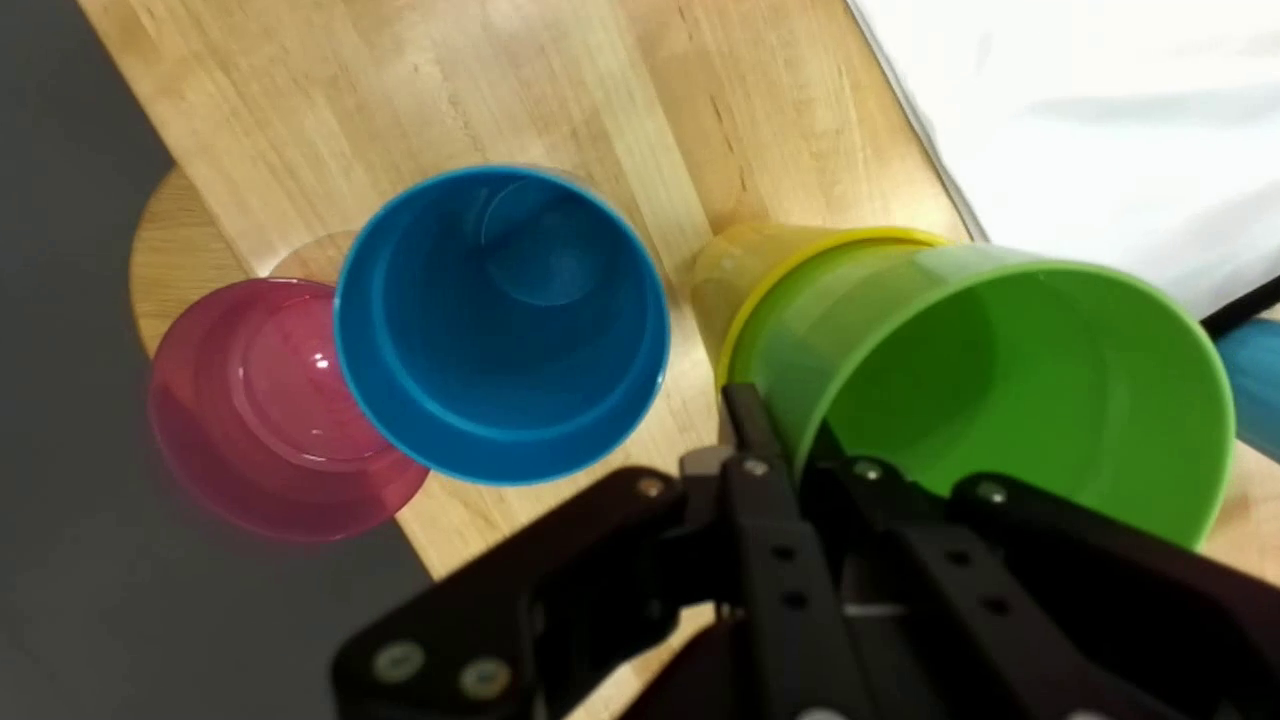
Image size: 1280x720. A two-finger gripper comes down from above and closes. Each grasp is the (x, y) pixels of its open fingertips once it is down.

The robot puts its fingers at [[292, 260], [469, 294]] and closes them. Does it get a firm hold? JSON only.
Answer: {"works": true}

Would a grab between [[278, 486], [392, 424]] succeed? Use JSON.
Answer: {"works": false, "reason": "misses"}

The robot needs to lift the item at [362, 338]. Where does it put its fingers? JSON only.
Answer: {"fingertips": [[530, 215], [559, 122]]}

